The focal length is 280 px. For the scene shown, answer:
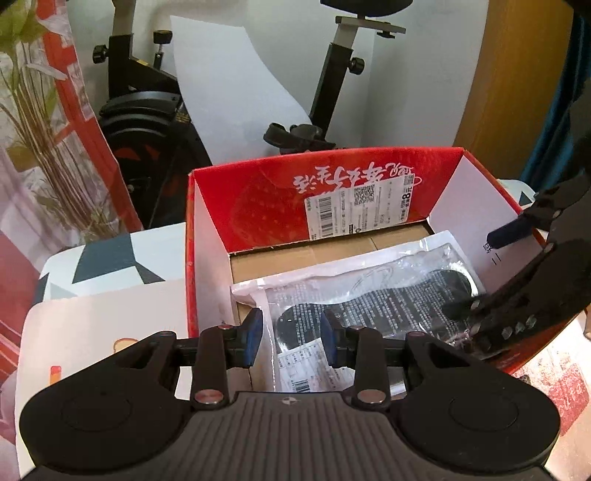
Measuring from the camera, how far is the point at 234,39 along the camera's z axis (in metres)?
0.660

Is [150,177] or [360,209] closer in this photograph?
[360,209]

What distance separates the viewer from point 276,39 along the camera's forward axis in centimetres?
74.8

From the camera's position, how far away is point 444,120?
61.0 cm

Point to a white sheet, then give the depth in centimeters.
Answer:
[236,81], 65.7 centimeters

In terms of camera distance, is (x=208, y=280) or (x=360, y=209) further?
(x=360, y=209)

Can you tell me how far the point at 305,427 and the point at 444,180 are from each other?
1.089ft

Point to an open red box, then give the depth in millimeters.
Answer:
[325,158], 243 millimeters

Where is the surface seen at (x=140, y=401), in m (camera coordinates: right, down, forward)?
(-0.035, 0.036, 0.051)

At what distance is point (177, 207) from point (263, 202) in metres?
0.690

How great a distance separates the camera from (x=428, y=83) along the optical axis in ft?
2.036

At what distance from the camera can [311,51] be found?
804 mm

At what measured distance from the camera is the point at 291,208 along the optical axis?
278 mm

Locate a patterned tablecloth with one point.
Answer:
[110, 259]

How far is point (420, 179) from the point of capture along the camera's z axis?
28.6 centimetres

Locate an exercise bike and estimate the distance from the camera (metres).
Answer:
(147,110), 0.596 metres

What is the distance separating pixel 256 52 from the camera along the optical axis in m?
0.728

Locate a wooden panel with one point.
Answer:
(517, 74)

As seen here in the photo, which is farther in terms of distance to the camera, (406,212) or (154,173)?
(154,173)

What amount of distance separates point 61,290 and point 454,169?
54.9 cm

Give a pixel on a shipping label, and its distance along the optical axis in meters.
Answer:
[362,207], 0.297 meters

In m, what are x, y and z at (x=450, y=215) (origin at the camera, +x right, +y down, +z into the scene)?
(0.199, -0.040, 0.300)

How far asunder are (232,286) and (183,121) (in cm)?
58.1
